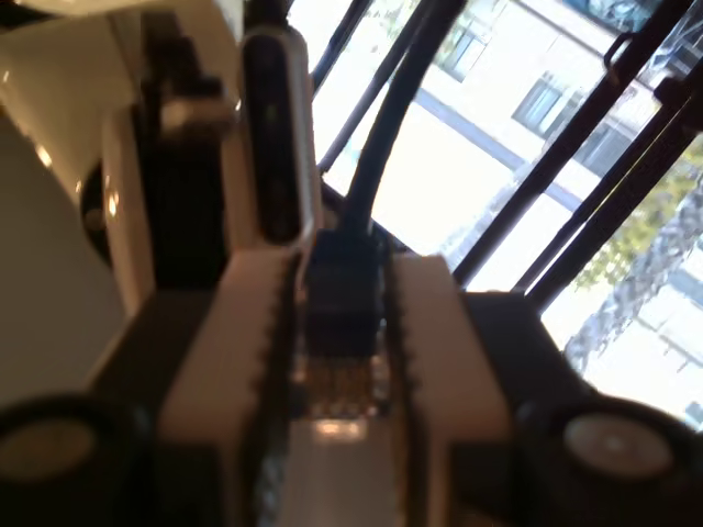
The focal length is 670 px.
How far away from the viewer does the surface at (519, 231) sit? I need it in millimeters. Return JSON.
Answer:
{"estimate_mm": 2694}
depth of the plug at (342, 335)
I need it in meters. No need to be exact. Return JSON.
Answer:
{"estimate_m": 0.10}
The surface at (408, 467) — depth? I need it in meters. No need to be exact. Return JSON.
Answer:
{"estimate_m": 0.08}
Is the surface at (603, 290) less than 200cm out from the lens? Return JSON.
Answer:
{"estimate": false}
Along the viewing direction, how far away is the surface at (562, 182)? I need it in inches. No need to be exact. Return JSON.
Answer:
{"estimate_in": 107}
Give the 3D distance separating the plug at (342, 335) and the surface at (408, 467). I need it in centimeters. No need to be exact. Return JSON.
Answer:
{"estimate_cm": 3}
